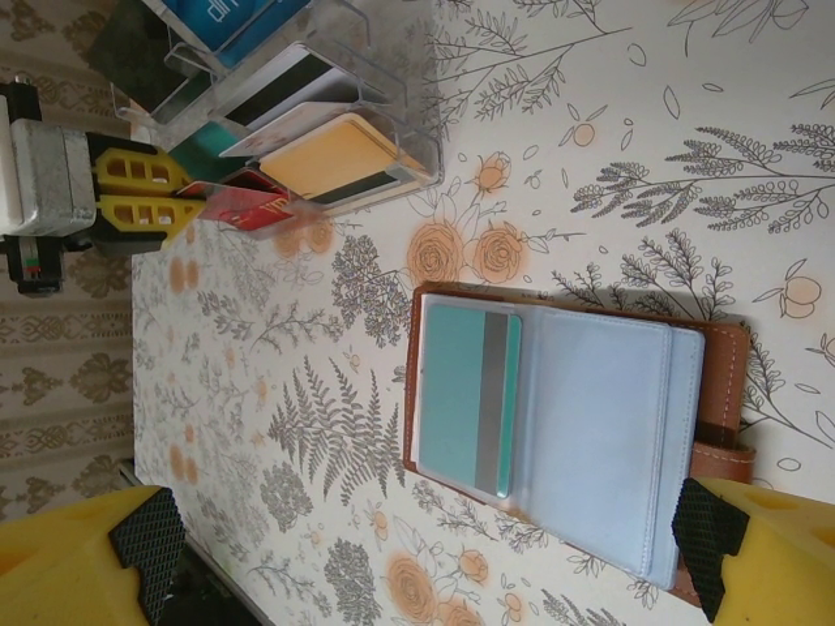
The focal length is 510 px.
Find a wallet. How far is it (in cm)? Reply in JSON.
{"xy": [621, 411], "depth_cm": 19.3}
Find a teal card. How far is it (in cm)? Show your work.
Location: (471, 344)
Endpoints: (461, 484), (473, 309)
Span in pixels = sqrt((473 - 461)**2 + (484 - 309)**2) = 175 px
Real span ~ 8.7 cm
Distance = focal length * real span / span in pixels = 510 * 8.7 / 175 = 25.4 cm
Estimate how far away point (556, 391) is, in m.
0.214
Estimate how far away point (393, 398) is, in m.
0.303
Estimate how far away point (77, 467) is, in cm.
66.0
